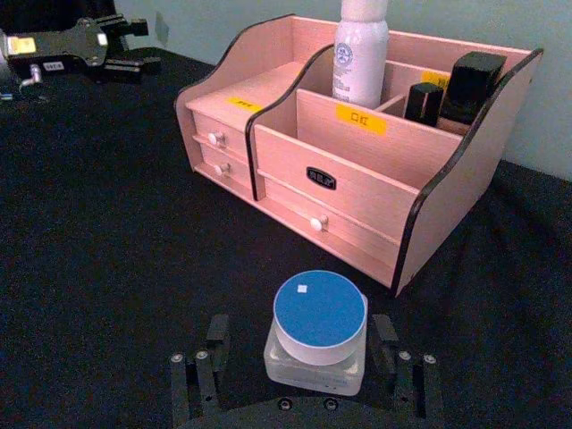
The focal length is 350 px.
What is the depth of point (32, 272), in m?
0.31
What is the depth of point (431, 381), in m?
0.12
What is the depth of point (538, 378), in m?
0.22
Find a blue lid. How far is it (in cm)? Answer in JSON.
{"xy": [318, 306], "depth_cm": 20.3}
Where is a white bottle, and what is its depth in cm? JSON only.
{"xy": [362, 36], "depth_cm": 27.4}
